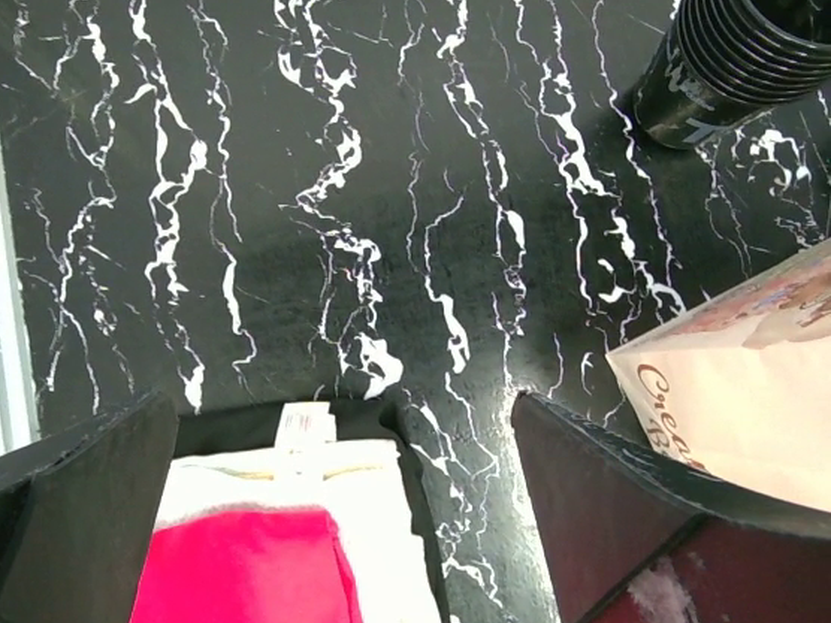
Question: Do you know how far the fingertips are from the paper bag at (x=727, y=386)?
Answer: approx. 8.1 inches

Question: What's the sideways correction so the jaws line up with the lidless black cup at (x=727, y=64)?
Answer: right by 7.2 inches

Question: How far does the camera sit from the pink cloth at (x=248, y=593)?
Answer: approx. 12.5 inches

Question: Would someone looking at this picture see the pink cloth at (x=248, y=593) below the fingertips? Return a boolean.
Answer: true

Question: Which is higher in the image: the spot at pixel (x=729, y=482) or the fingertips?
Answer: the fingertips

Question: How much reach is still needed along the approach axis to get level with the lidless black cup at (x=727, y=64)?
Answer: approx. 8.0 inches

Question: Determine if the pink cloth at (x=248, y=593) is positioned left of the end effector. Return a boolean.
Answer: true

